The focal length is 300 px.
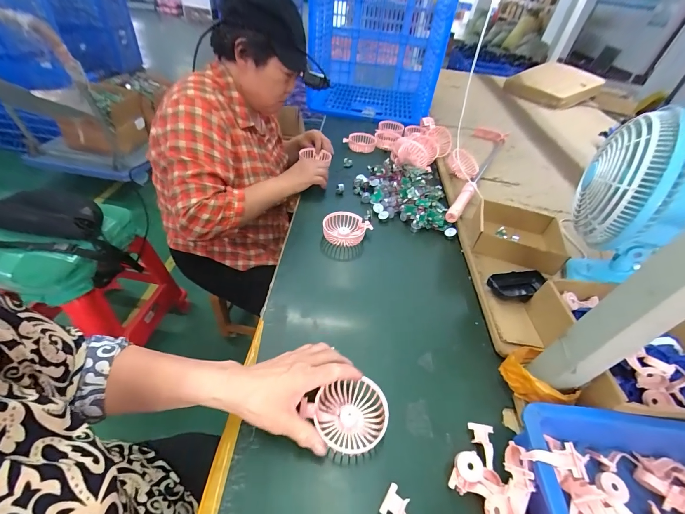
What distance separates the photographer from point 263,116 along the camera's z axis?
33.38 inches

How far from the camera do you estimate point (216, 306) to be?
1.22 metres

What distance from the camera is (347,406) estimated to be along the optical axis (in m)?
0.39

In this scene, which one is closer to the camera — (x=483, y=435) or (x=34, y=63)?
(x=483, y=435)

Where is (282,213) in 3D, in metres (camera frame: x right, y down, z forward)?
(-0.176, -0.126, 0.887)

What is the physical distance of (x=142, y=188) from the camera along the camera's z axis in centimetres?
164.5

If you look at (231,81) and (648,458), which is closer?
(648,458)

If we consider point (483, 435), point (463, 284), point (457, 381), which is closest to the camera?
point (483, 435)

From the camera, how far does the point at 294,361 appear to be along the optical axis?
0.36m

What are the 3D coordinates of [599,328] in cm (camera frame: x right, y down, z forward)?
(28.0, 7.8, 33.1)

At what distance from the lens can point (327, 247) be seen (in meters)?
0.63

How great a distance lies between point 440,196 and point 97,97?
187.1 centimetres

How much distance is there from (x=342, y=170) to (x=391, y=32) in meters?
0.85

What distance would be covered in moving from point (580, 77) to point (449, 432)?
173.8 centimetres

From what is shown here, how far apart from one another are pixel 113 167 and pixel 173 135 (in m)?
1.32

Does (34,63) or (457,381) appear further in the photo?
(34,63)

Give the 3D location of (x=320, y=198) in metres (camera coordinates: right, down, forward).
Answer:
(-0.054, -0.146, 0.755)

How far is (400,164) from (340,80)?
0.81 metres

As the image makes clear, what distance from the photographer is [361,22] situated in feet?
4.57

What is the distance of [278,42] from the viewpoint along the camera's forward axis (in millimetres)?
630

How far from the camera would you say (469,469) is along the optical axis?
0.34m

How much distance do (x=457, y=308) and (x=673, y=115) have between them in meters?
0.39

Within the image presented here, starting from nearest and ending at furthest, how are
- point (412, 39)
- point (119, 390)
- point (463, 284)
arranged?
point (119, 390) < point (463, 284) < point (412, 39)
